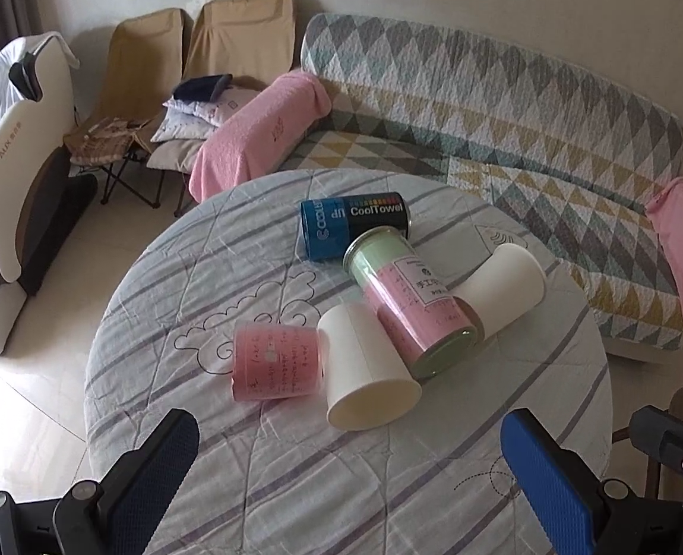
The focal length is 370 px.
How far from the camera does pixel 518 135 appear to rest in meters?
1.153

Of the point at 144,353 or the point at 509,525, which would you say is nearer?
the point at 509,525

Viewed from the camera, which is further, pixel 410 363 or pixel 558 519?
pixel 410 363

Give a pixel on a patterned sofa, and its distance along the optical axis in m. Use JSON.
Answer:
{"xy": [504, 112], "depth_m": 1.130}

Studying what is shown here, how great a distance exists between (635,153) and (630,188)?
148 millimetres

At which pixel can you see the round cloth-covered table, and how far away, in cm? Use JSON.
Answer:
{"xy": [295, 509], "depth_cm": 23.8}

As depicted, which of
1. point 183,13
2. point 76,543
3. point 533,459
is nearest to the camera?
point 76,543

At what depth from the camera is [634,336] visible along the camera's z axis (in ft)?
2.902

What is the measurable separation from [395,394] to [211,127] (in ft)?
4.261

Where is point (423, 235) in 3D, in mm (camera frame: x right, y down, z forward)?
(99, -52, 437)

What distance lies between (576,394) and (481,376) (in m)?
0.109

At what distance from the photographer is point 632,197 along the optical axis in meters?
1.101

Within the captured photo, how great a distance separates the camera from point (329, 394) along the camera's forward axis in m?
0.254

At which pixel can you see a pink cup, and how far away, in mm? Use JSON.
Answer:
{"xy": [276, 363], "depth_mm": 267}

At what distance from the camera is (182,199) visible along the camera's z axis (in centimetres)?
164.7

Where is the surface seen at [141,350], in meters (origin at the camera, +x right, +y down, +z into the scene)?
(-0.203, 0.070, 0.326)

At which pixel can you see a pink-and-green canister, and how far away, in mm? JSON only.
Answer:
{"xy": [411, 302], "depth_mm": 298}

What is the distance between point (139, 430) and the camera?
10.68 inches

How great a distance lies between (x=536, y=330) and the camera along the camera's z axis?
34.9 centimetres

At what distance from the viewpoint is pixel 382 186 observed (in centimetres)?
49.9

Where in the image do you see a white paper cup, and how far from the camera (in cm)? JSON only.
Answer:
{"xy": [367, 372], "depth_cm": 24.7}

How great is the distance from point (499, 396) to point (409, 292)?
13.1 centimetres
